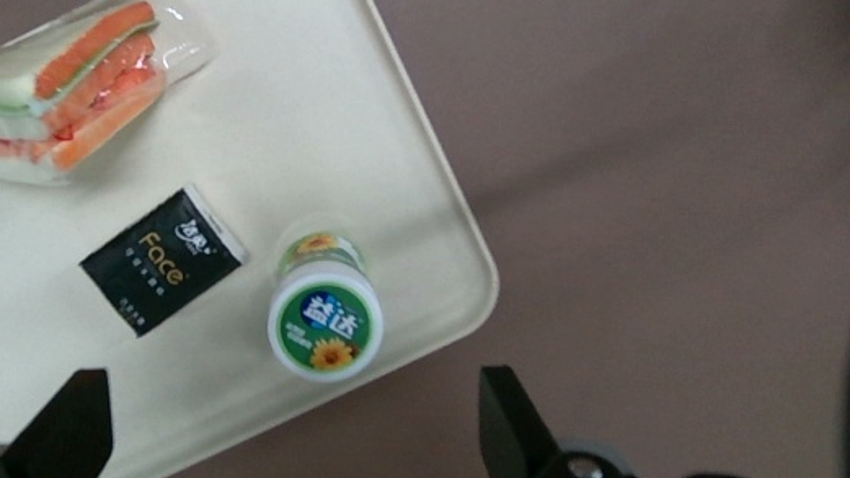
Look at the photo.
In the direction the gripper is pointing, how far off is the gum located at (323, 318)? About 13.3 centimeters.
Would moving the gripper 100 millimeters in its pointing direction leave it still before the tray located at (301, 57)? Yes.
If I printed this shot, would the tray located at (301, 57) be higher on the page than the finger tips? Yes.
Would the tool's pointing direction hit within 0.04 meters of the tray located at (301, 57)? No.
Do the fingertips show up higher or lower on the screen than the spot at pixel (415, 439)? Higher.
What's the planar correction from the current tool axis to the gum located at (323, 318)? 0.1 centimeters right and 3.9 centimeters down.
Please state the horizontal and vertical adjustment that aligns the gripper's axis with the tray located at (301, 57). 1.4 centimeters left and 8.3 centimeters up.
